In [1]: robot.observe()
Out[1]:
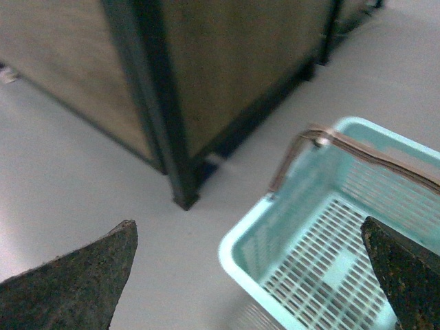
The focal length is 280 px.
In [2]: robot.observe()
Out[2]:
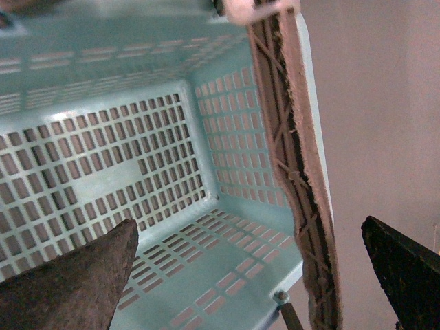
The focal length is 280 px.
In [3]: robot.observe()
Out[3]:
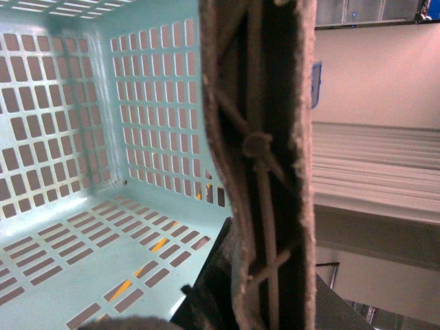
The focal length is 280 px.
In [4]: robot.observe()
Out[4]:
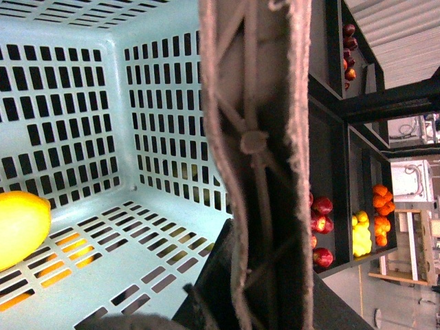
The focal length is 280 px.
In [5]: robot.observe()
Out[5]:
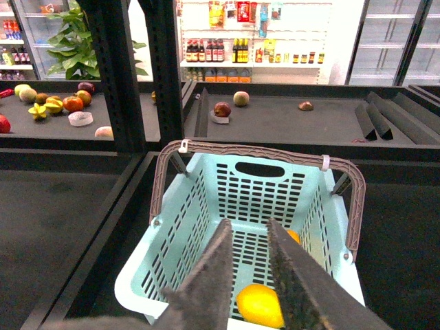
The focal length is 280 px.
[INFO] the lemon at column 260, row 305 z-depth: 42 centimetres
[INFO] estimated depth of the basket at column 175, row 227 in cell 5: 46 centimetres
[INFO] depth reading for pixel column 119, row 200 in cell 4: 33 centimetres
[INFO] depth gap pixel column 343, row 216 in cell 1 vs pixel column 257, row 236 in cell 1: 18 centimetres
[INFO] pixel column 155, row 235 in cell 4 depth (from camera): 28 centimetres
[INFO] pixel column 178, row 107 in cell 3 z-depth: 28 centimetres
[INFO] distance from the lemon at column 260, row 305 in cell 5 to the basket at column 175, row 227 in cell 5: 18 centimetres
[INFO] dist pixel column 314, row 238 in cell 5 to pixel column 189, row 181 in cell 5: 25 centimetres
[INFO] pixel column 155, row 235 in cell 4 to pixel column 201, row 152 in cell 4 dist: 10 centimetres
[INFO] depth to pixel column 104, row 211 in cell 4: 32 centimetres
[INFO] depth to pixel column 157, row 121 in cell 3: 30 centimetres
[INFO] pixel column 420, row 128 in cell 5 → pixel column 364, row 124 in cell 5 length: 20 centimetres
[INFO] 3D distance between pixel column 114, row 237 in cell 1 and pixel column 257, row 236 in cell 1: 34 centimetres
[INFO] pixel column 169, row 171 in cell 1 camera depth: 58 centimetres
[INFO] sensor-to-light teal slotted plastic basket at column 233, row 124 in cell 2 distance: 37 centimetres
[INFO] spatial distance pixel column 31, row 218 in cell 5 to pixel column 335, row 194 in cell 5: 71 centimetres
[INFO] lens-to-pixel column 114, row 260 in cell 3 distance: 26 centimetres
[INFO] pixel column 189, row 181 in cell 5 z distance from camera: 52 centimetres
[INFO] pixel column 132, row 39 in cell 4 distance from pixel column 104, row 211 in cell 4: 19 centimetres
